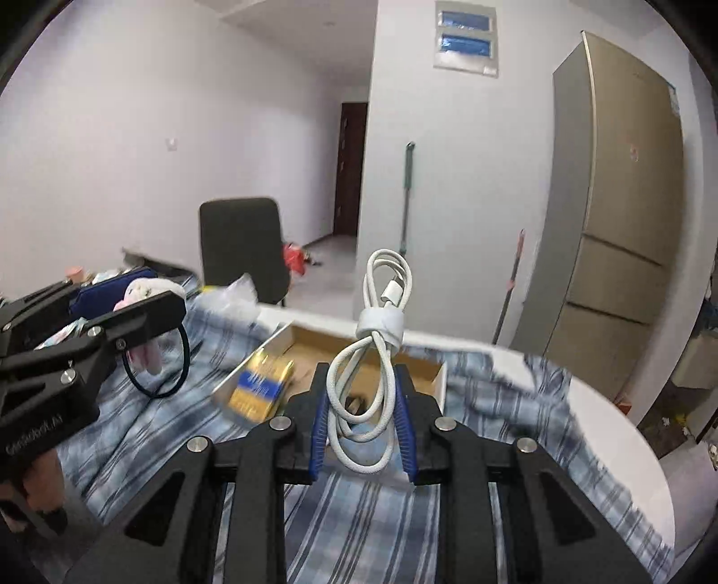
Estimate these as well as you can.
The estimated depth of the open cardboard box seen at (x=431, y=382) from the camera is 37.7 cm.
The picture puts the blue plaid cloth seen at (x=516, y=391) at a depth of 31.4 cm.
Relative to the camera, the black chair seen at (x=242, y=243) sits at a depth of 105.8 cm.
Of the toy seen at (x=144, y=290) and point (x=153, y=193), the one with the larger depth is point (x=153, y=193).
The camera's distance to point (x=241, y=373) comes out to 31.9 cm.
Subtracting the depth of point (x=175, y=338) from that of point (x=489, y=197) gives 81.2 cm.
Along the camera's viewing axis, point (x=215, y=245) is 102.7 cm out.
